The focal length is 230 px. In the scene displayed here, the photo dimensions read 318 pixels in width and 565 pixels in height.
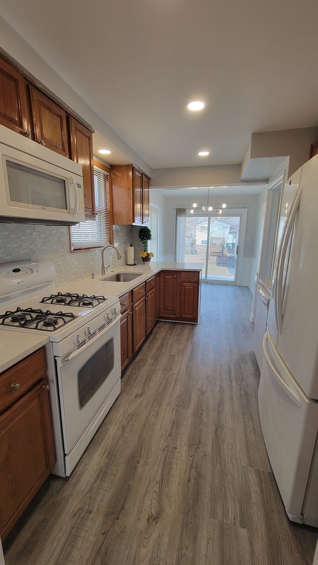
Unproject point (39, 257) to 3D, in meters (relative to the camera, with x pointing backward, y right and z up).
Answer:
(-1.92, -0.99, 0.20)

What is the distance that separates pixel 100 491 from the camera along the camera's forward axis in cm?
132

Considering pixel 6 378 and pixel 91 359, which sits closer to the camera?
pixel 6 378

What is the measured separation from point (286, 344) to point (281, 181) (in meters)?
2.37

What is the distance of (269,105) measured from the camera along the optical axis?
200 centimetres

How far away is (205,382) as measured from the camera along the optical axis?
7.65 ft

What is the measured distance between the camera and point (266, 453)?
1.58 m

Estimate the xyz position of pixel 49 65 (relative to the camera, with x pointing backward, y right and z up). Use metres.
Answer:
(-1.55, -0.73, 1.44)

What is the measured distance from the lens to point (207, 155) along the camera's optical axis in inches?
129

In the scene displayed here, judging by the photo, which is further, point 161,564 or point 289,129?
point 289,129

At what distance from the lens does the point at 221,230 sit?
6.70 metres

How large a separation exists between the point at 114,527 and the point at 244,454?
90 cm

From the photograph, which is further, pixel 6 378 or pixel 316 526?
pixel 316 526

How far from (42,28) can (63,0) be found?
0.24 meters

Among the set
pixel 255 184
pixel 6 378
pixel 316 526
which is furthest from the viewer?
pixel 255 184

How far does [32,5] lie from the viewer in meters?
1.15

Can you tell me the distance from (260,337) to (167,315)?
1.69m

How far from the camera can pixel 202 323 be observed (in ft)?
12.7

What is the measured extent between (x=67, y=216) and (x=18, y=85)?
742 millimetres

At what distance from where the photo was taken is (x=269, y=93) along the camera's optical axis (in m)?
1.83

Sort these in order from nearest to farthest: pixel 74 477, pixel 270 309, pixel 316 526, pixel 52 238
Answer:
pixel 316 526 < pixel 74 477 < pixel 270 309 < pixel 52 238

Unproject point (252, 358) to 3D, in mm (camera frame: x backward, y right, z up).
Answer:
(-2791, 1122, -908)

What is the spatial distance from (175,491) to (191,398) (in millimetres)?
805
